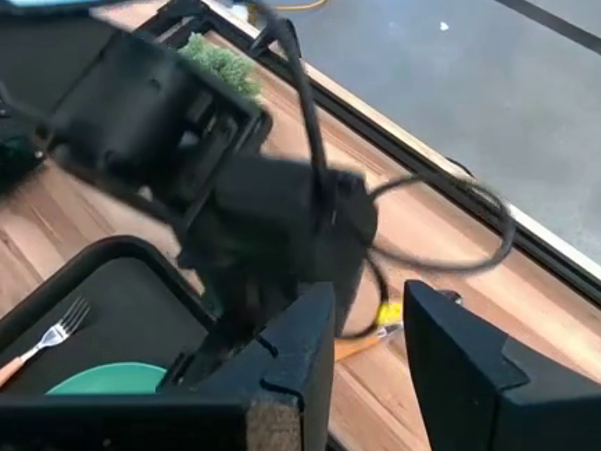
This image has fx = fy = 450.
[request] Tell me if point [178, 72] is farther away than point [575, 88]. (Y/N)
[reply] N
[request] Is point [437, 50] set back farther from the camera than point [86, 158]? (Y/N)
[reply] Y
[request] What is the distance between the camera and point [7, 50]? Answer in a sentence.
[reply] The distance between the lens and point [7, 50] is 0.220m.
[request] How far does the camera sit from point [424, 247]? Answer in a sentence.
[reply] Along the camera's viewing axis, point [424, 247] is 0.519m out.
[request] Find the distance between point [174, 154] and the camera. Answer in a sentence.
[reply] From the lens, point [174, 154] is about 0.231m away.
